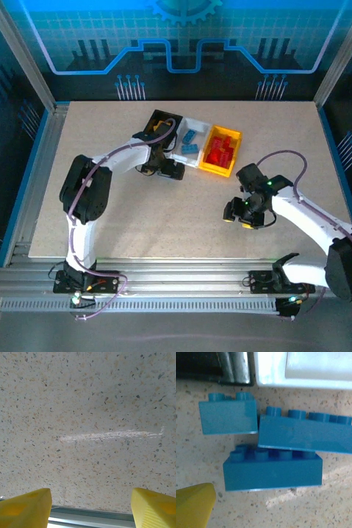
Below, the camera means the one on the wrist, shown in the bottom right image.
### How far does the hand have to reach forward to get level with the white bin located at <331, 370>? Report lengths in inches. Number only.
0.7

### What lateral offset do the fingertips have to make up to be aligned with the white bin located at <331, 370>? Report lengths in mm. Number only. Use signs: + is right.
+24

